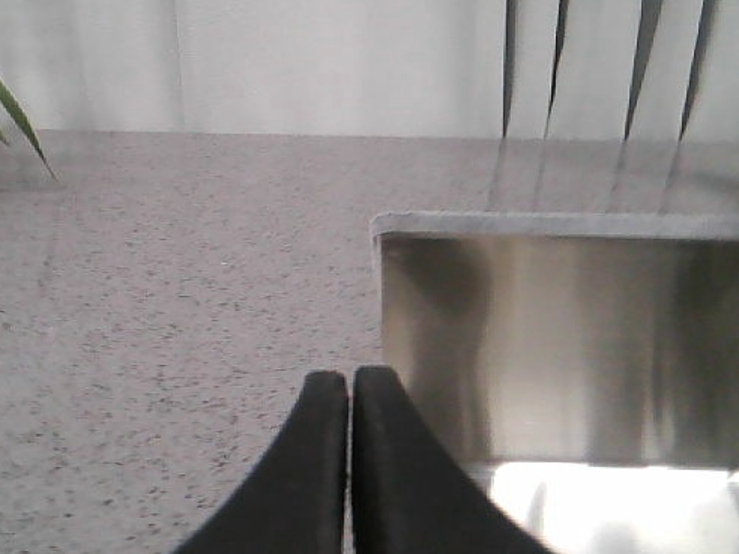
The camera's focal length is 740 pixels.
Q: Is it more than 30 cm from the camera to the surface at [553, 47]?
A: yes
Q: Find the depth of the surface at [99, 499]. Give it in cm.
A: 25.0 cm
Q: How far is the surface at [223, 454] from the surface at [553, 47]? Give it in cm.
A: 48.0 cm
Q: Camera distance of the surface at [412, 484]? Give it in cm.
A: 8.7 cm
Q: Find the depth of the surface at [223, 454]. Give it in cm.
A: 27.4 cm
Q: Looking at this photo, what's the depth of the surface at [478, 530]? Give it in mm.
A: 77 mm
